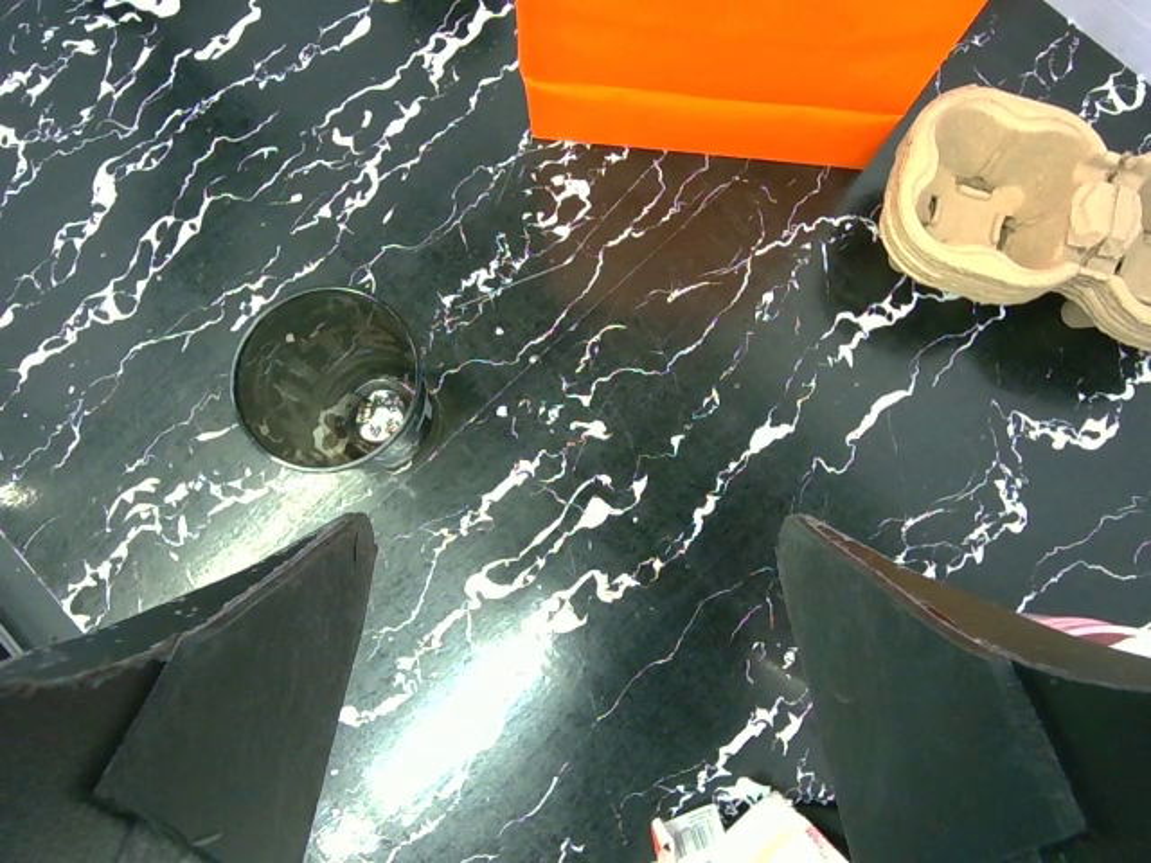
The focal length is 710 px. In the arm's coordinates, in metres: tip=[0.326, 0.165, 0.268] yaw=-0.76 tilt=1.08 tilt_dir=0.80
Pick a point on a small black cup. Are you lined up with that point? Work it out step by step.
Small black cup: pixel (330, 394)
Going straight down, the gripper lands at: (575, 569)
Error right in the picture ≈ -0.140 m
Error up in the picture ≈ 0.099 m
Picture right, in the arm's axes = (cos(yaw), sin(yaw)) = (cos(-0.76), sin(-0.76)) = (0.725, -0.689)
Picture up, in the arm's axes = (-sin(yaw), cos(yaw)) = (0.689, 0.725)
Move = error right · picture right + error up · picture up = -0.140 · (0.725, -0.689) + 0.099 · (0.689, 0.725) = (-0.033, 0.168) m
Goal = tip + move = (0.326, 0.165) + (-0.033, 0.168) = (0.293, 0.333) m
Distance to move = √((-0.033)² + 0.168²) = 0.171 m
Lined up (within 0.02 m)? 0.171 ≥ 0.02, so no
